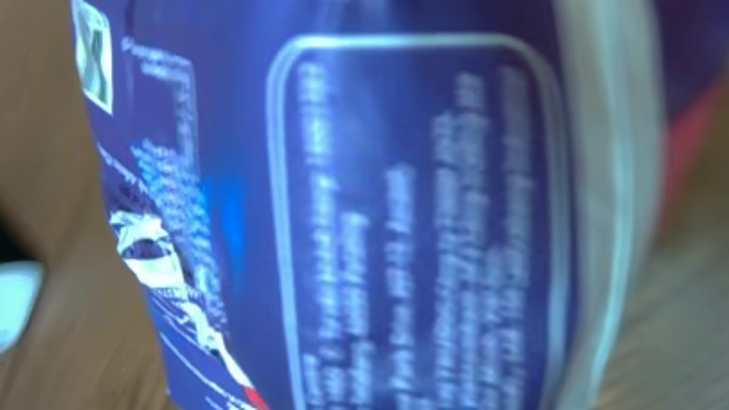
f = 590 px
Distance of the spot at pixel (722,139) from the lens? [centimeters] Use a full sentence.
The camera is separated from the spot at pixel (722,139) by 17.0 centimeters.

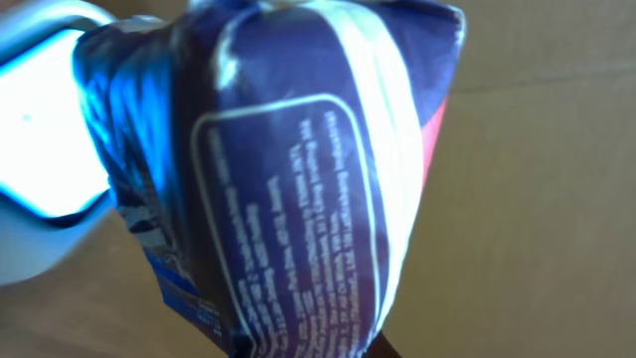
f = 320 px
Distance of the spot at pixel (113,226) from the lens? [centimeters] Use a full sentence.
The camera is separated from the spot at pixel (113,226) by 24.1 centimeters.

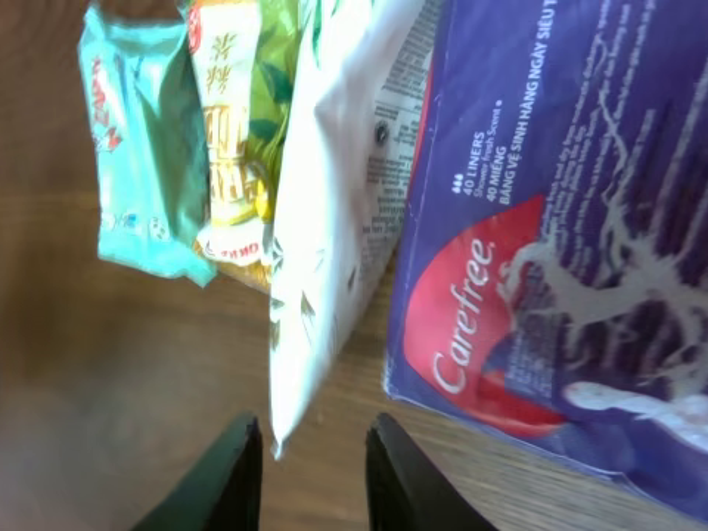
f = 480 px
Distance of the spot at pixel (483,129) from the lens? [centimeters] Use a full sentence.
The camera is separated from the spot at pixel (483,129) by 11.2 centimeters.

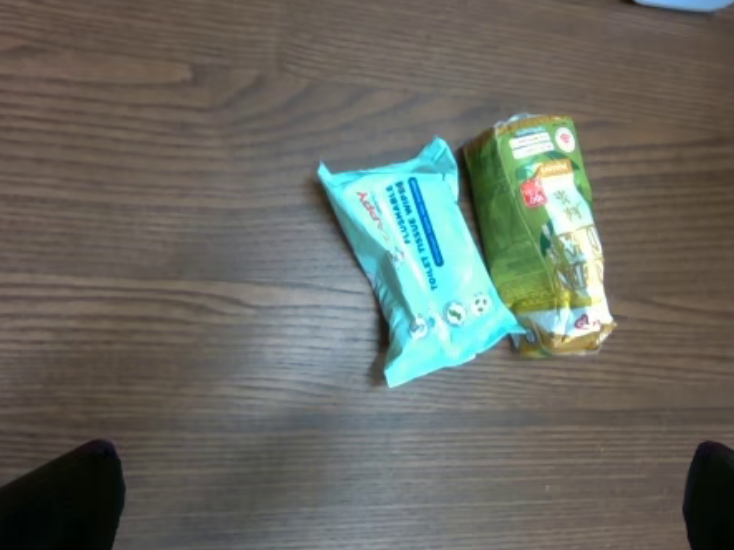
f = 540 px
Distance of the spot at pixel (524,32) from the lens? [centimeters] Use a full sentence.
The camera is separated from the spot at pixel (524,32) by 35.5 centimeters.

